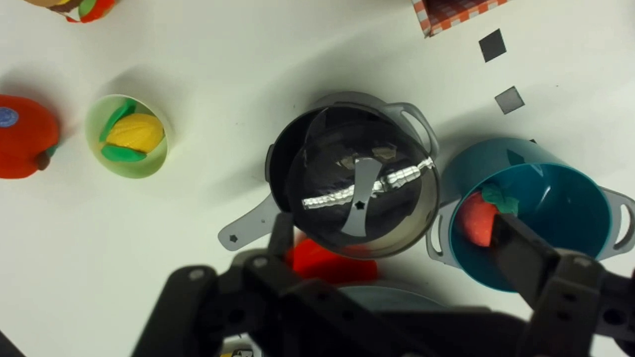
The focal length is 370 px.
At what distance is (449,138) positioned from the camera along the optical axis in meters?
0.339

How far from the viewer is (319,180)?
0.265m

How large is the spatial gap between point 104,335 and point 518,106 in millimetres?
573

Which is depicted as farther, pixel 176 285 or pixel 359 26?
pixel 359 26

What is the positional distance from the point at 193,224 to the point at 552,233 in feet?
1.184

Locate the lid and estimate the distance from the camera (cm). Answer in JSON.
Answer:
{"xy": [367, 199], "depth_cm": 26.4}

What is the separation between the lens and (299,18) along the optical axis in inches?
12.48

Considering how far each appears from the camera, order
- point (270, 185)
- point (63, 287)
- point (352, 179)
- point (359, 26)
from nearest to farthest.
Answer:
1. point (352, 179)
2. point (270, 185)
3. point (359, 26)
4. point (63, 287)

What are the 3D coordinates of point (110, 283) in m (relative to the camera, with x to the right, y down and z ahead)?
(-0.263, 0.134, 0.465)

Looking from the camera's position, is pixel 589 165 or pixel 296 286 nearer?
pixel 296 286

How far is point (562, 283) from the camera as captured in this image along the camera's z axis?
0.097m

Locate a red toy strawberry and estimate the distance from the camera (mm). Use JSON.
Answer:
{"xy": [477, 218], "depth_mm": 314}

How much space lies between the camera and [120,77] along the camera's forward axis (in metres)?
0.359

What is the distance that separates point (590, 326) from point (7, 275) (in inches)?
24.79

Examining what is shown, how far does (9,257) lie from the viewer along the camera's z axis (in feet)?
1.555

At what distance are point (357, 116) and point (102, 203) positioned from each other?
329 mm

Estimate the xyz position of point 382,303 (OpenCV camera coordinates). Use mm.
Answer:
(70, 136, 394)

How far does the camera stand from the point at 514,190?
13.37 inches

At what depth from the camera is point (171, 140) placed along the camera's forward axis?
36.6 centimetres
